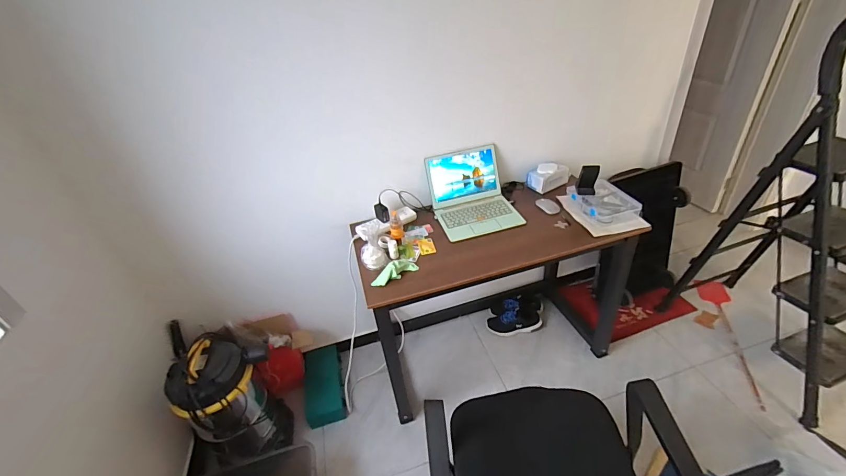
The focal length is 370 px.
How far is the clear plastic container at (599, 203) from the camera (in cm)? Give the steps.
Edges: (566, 188), (641, 211)
Real size ≈ 29.0 cm
Size in pixels = sqrt((641 - 566)^2 + (211 - 188)^2) = 78 px
Depth = focal length * real size / size in pixels = 370 * 29.0 / 78 = 137.6 cm
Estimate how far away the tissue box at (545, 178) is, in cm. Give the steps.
Edges: (527, 186), (567, 167)
Real size ≈ 18.6 cm
Size in pixels = sqrt((567 - 527)^2 + (186 - 167)^2) = 44 px
Depth = focal length * real size / size in pixels = 370 * 18.6 / 44 = 156.4 cm
